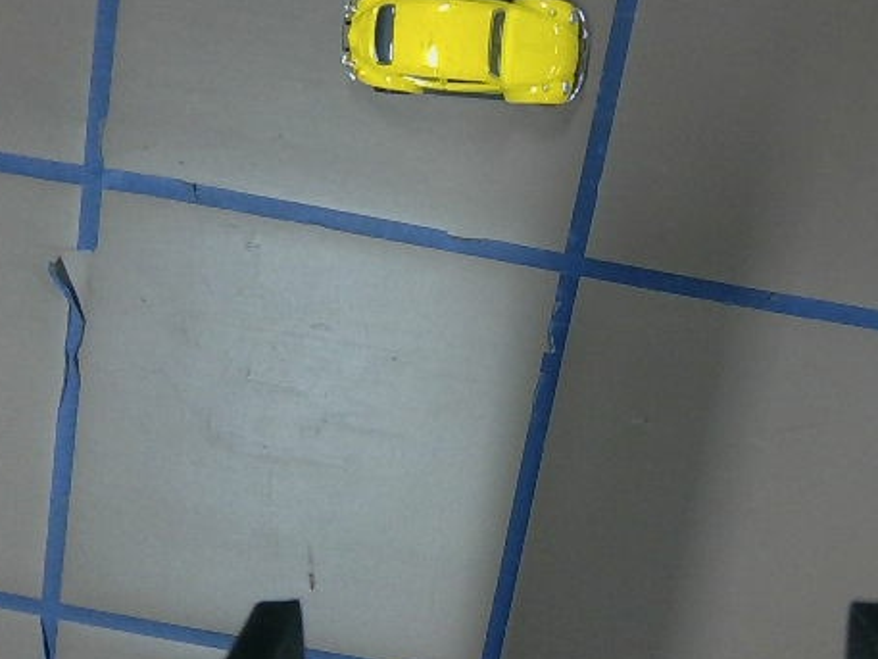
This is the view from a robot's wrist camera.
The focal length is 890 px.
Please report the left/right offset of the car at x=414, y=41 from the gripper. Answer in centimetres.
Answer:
Left 5.0 cm
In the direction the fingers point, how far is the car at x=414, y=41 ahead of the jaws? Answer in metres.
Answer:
0.249 m
